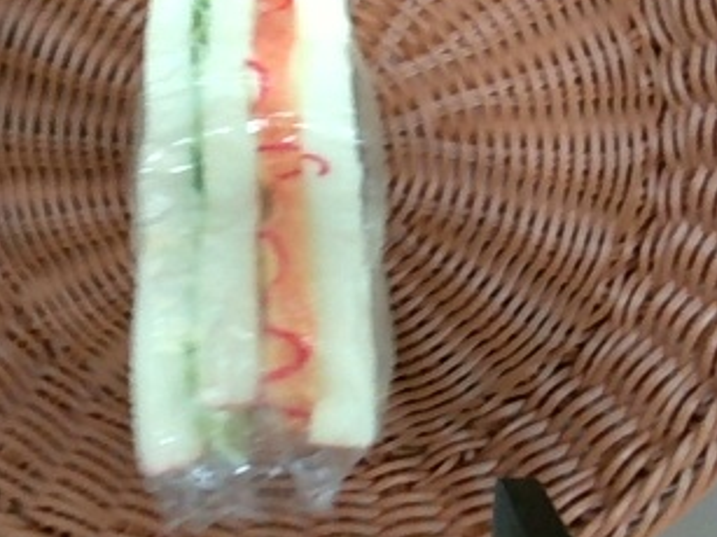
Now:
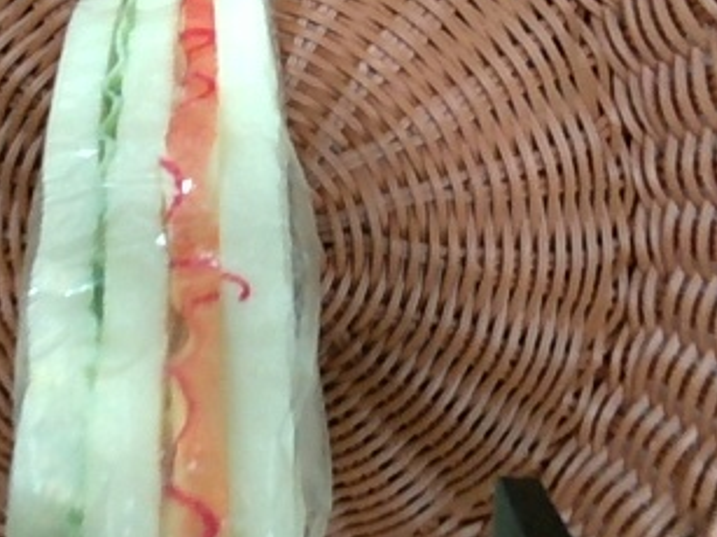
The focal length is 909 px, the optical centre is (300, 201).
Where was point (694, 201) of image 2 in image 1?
[716, 103]
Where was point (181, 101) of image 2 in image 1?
[262, 12]
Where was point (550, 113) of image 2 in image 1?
[585, 26]
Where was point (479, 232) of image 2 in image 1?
[522, 134]
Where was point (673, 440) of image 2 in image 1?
[695, 318]
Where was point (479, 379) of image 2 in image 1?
[522, 268]
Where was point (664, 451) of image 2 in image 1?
[687, 329]
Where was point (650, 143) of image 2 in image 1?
[677, 52]
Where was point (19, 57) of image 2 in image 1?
out of view
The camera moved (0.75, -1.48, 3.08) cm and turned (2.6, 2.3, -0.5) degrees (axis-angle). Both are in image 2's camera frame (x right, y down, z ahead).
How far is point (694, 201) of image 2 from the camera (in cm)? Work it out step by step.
In image 1: (716, 103)
Lens distortion: small
With the camera's turn undone = (716, 103) rotated by (-2.6, -2.3, 0.5) degrees = (672, 149)
Disparity in y = 149 - 201 = -52 px
Pixels from centre = 149 - 201 = -52 px
Depth = (focal length · move down - pixels from centre · move ahead) / disparity = (909 · (-1.48) - (-52) · 3.08) / (-52) = (-1345.32 - (-160.16)) / (-52) = -1185.16 / (-52) = 22.8 cm
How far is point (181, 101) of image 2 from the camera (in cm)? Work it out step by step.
In image 1: (262, 12)
Lens distortion: small
With the camera's turn undone = (262, 12) rotated by (-2.6, -2.3, 0.5) degrees = (227, 54)
Disparity in y = 54 - 101 = -47 px
Pixels from centre = 54 - 201 = -147 px
Depth = (focal length · move down - pixels from centre · move ahead) / disparity = (909 · (-1.48) - (-147) · 3.08) / (-47) = (-1345.32 - (-452.76)) / (-47) = -892.56 / (-47) = 19.0 cm
